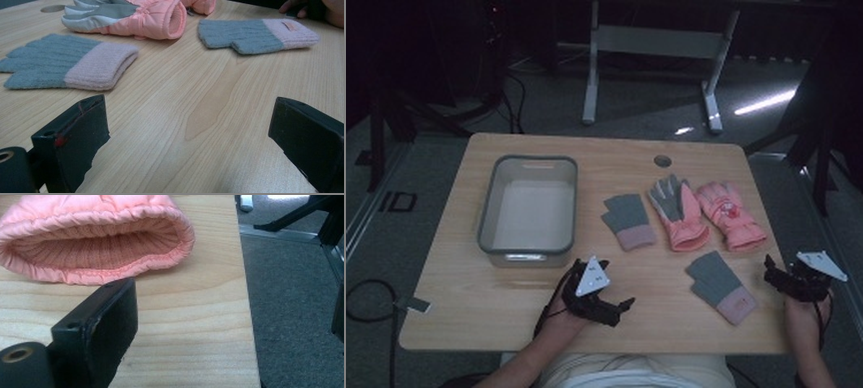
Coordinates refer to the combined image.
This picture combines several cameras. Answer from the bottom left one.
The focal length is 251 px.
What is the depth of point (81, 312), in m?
0.070
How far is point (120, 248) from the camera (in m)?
0.145
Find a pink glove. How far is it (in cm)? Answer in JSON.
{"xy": [91, 238], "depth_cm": 13.9}
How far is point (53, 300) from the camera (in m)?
0.138
